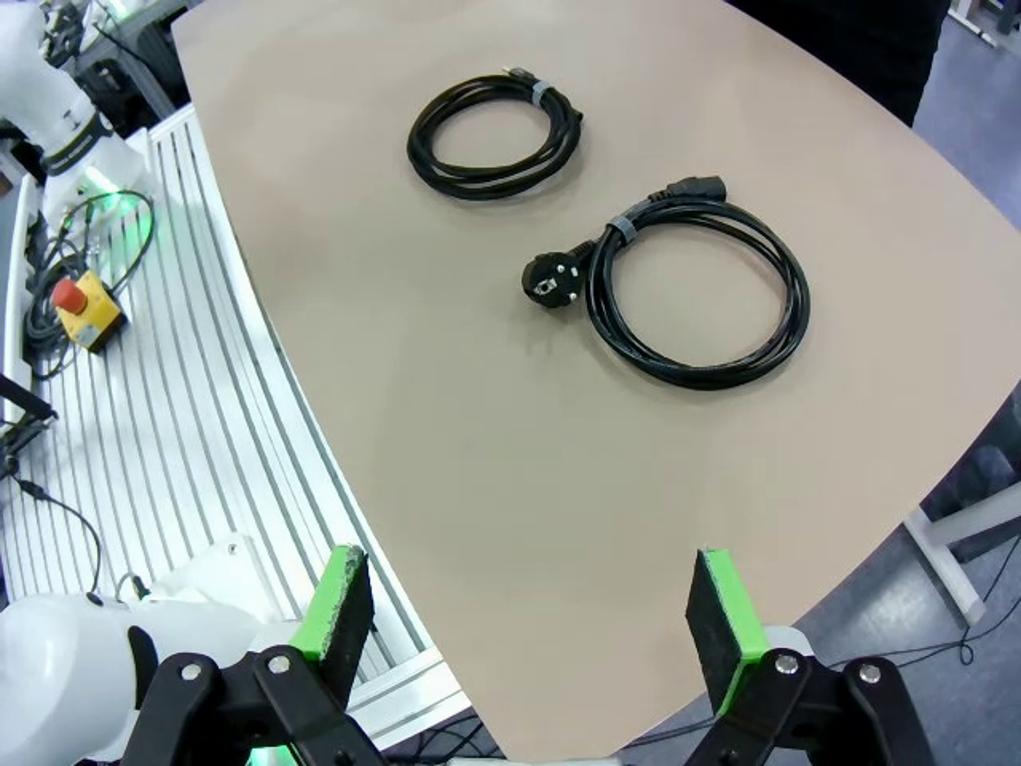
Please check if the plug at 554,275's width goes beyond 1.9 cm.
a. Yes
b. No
a
